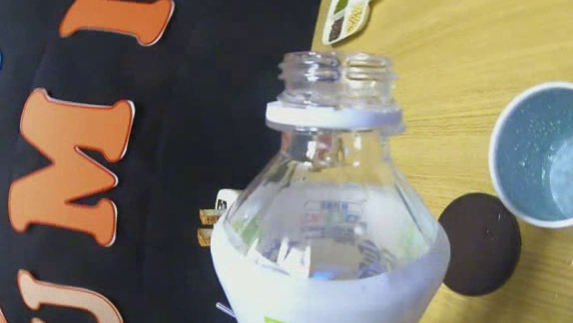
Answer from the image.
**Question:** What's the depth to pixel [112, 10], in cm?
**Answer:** 65.1

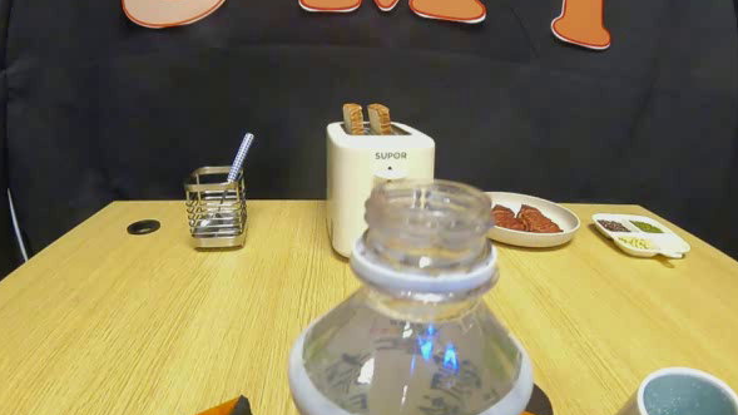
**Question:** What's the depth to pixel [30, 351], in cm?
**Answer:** 26.2

